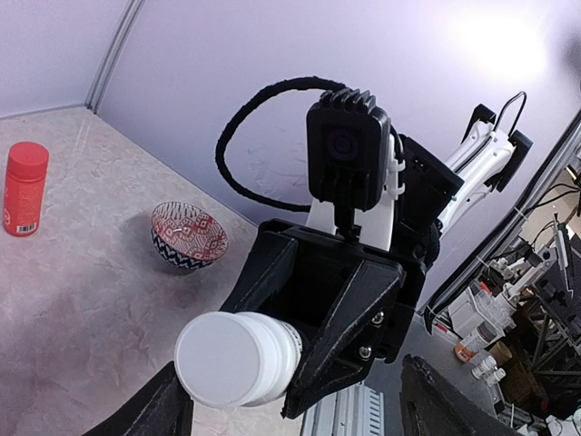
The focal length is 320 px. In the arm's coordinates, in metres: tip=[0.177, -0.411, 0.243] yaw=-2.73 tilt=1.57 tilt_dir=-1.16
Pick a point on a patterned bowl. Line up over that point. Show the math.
Patterned bowl: at (191, 240)
Where the gripper would land: (291, 381)
Gap right in the image ≈ -0.054 m
Gap up in the image ≈ 0.353 m
Image right, in the arm's axes = (cos(yaw), sin(yaw)) = (cos(-2.73), sin(-2.73)) = (-0.916, -0.400)
Image up, in the arm's axes = (-sin(yaw), cos(yaw)) = (0.400, -0.916)
Move = gap right × image right + gap up × image up = -0.054 × (-0.916, -0.400) + 0.353 × (0.400, -0.916) = (0.191, -0.302) m
Goal = tip + move = (0.177, -0.411) + (0.191, -0.302) = (0.368, -0.713) m
Length of the move = √(0.191² + (-0.302)²) = 0.357 m
Lined up before the move (within 0.02 m)? 0.357 ≥ 0.02, so no
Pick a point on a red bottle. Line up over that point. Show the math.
Red bottle: at (27, 167)
Where the gripper would land: (291, 381)
Gap right in the image ≈ -0.253 m
Gap up in the image ≈ 0.193 m
Image right, in the arm's axes = (cos(yaw), sin(yaw)) = (cos(-2.73), sin(-2.73)) = (-0.916, -0.400)
Image up, in the arm's axes = (-sin(yaw), cos(yaw)) = (0.400, -0.916)
Move = gap right × image right + gap up × image up = -0.253 × (-0.916, -0.400) + 0.193 × (0.400, -0.916) = (0.309, -0.076) m
Goal = tip + move = (0.177, -0.411) + (0.309, -0.076) = (0.486, -0.487) m
Length of the move = √(0.309² + (-0.076)²) = 0.318 m
Lined up before the move (within 0.02 m)? 0.318 ≥ 0.02, so no
